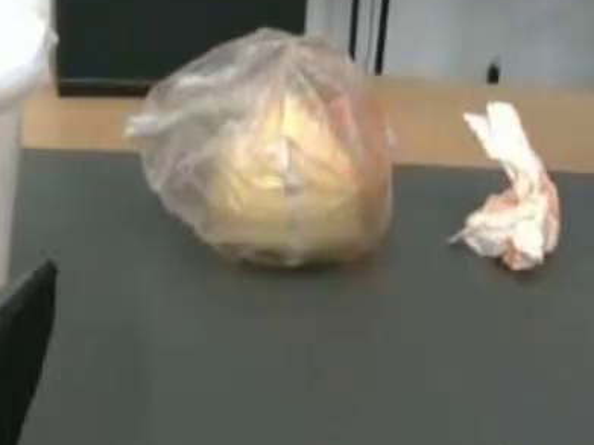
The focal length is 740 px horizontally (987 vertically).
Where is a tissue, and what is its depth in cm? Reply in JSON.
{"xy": [511, 210], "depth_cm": 37.7}
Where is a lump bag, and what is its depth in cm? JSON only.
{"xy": [263, 152], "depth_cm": 32.1}
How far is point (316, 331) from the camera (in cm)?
30.7
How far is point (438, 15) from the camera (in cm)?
296.6
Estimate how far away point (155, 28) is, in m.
0.569
